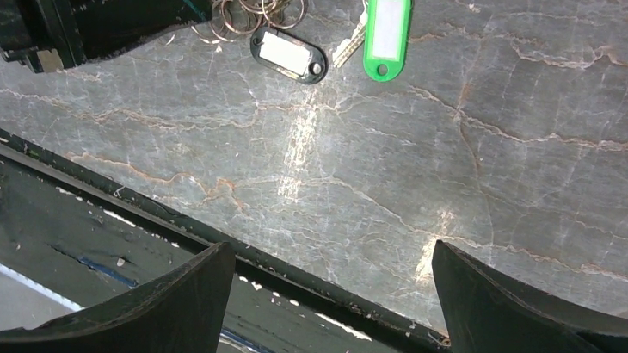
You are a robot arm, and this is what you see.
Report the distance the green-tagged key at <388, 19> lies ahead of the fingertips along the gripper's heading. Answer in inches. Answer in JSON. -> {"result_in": 4.6}
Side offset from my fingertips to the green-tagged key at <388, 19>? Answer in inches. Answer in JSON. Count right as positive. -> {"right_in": 1.2}
